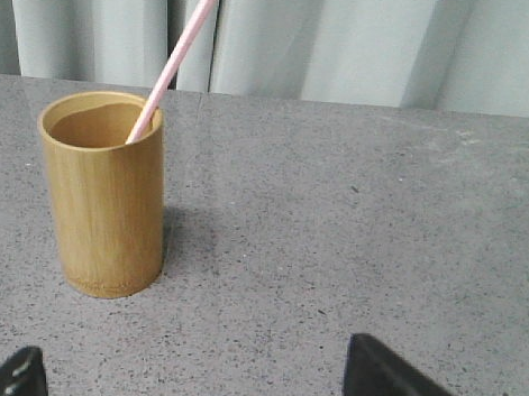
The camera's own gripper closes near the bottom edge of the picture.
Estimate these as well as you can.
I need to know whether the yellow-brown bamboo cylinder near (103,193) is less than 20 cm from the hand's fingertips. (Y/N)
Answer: N
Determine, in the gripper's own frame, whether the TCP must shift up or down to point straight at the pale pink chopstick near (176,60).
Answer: up
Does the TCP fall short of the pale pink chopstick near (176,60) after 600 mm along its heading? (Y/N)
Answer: N
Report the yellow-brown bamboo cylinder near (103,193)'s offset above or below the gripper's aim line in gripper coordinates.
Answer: down by 2.9 cm
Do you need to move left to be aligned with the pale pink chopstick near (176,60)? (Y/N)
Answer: Y
